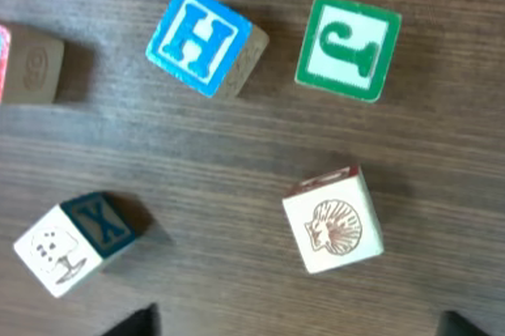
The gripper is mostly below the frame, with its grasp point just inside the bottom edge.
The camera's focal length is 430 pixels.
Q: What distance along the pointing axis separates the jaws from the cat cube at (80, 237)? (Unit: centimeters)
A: about 7.1 centimeters
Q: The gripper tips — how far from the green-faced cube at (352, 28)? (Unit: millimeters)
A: about 98 millimeters
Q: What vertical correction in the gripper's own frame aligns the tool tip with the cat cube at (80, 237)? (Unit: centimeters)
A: 2.2 centimeters down
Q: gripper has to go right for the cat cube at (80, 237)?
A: no
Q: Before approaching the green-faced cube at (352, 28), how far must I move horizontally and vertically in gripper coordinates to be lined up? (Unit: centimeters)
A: 1.8 centimeters to the right, then 5.7 centimeters up
